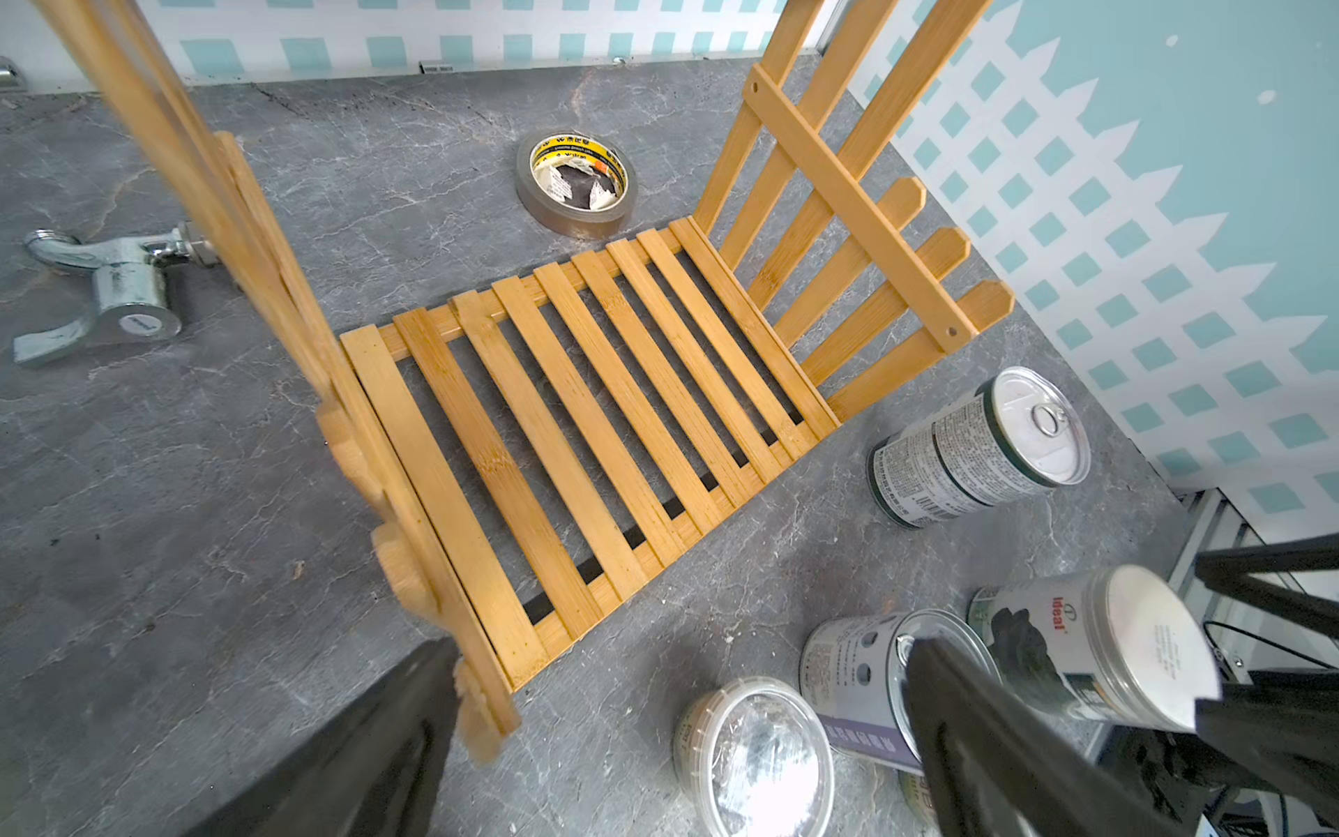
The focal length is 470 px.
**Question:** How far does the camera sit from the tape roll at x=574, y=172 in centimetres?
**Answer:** 40.1 cm.

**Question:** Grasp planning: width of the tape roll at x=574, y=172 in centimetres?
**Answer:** 9.7 cm.

